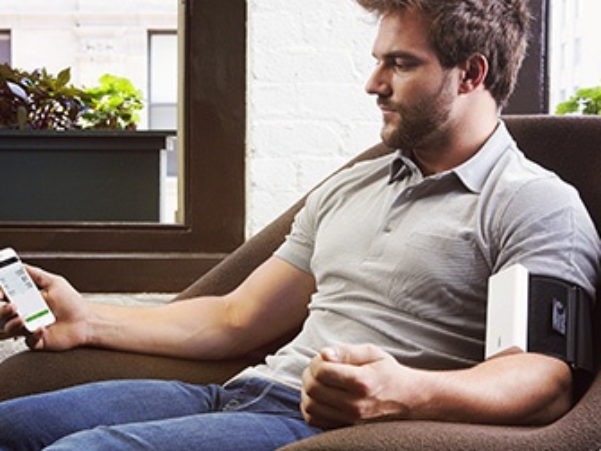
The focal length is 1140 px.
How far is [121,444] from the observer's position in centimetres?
139

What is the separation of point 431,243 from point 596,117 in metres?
0.37

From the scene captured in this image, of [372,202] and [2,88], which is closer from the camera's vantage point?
[372,202]

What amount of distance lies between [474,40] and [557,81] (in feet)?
3.51

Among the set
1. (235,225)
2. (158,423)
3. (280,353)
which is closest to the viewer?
(158,423)

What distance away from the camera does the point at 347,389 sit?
4.11 ft

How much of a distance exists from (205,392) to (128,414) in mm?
136

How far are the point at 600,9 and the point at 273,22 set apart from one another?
828mm

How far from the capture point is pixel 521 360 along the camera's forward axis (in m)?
1.34

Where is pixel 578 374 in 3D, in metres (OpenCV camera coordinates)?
(0.35, 0.19, 1.45)

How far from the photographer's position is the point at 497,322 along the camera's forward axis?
1355 mm

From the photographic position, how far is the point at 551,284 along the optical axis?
138cm

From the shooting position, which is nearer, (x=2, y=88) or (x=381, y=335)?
(x=381, y=335)

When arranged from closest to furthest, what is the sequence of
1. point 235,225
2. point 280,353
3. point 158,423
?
point 158,423
point 280,353
point 235,225

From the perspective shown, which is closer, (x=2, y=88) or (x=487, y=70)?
(x=487, y=70)

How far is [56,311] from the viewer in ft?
5.89

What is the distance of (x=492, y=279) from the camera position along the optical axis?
138 centimetres

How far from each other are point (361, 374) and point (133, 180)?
151cm

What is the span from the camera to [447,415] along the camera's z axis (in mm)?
1286

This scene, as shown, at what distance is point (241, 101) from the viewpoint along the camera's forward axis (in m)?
2.51

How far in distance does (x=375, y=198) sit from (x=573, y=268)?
0.40 meters

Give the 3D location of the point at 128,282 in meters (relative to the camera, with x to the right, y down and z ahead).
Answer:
(-0.38, 0.13, 2.51)

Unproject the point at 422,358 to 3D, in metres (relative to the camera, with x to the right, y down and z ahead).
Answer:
(0.17, 0.18, 1.55)
